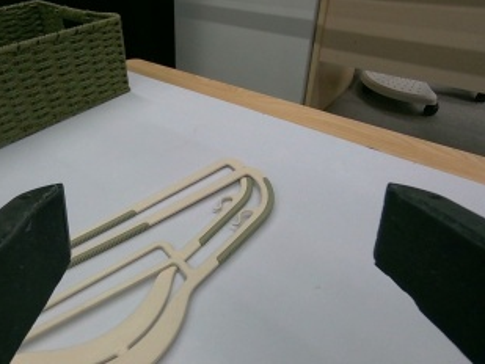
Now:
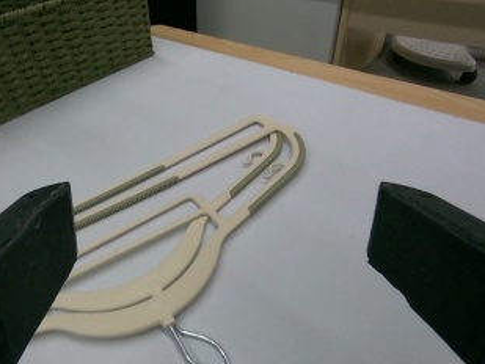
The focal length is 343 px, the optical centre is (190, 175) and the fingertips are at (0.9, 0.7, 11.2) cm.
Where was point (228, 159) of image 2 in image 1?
[198, 204]
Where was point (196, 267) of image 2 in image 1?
[164, 321]
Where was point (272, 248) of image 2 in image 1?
[240, 301]
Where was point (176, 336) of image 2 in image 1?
out of view
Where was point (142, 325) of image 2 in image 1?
out of view
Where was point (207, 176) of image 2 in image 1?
[178, 222]
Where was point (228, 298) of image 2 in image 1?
[195, 356]
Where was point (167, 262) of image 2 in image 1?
[134, 317]
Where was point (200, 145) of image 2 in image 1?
[171, 188]
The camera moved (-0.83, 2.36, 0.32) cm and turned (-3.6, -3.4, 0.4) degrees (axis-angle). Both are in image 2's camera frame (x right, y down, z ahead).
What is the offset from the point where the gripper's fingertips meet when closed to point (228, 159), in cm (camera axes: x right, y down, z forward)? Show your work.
Same point in image 1: (198, 204)
Lens distortion: small
Without the rotation = (198, 204) rotated by (3.6, 3.4, -0.4) degrees = (218, 182)
Disparity in y = 182 - 159 = 23 px
Pixels from centre = 182 - 175 = 7 px
Depth = (focal length × move down - pixels from centre × move ahead) / disparity = (343 × 2.36 - 7 × 0.32) / 23 = (809.48 - 2.24) / 23 = 807.24 / 23 = 35.1 cm
Right of the camera = (x - centre x) × depth / focal length = (228 - 190) × 35.1 / 343 = 3.9 cm
Down from the camera = (y - centre y) × depth / focal length = (159 - 175) × 35.1 / 343 = -1.6 cm
Offset = (right, down, depth) - fingertips = (3.9, -1.6, 35.1) - (0.9, 0.7, 11.2) = (3.0, -2.3, 23.9) cm
Would closing now pinch that exact spot? no
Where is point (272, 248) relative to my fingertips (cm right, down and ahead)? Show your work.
Same point in image 1: (240, 301)
Lens distortion: small
Without the rotation = (240, 301) rotated by (3.6, 3.4, -0.4) degrees = (261, 278)
Disparity in y = 278 - 248 = 30 px
Pixels from centre = 278 - 175 = 103 px
Depth = (focal length × move down - pixels from centre × move ahead) / disparity = (343 × 2.36 - 103 × 0.32) / 30 = (809.48 - 32.96) / 30 = 776.52 / 30 = 25.9 cm
Right of the camera = (x - centre x) × depth / focal length = (272 - 190) × 25.9 / 343 = 6.2 cm
Down from the camera = (y - centre y) × depth / focal length = (248 - 175) × 25.9 / 343 = 5.5 cm
Offset = (right, down, depth) - fingertips = (6.2, 5.5, 25.9) - (0.9, 0.7, 11.2) = (5.3, 4.8, 14.7) cm
Would closing now pinch that exact spot? no
